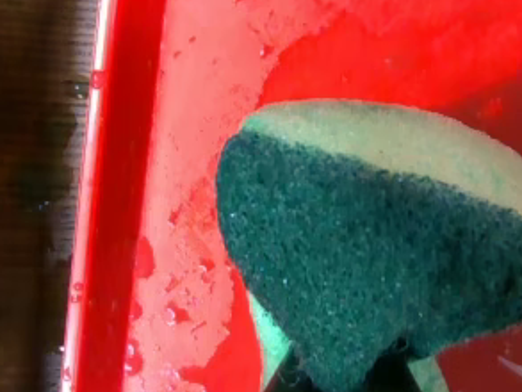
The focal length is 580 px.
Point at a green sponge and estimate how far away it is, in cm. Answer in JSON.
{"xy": [399, 236], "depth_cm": 8.1}
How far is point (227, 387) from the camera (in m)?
0.178
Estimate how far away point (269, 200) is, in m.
0.082
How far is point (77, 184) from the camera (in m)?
0.163
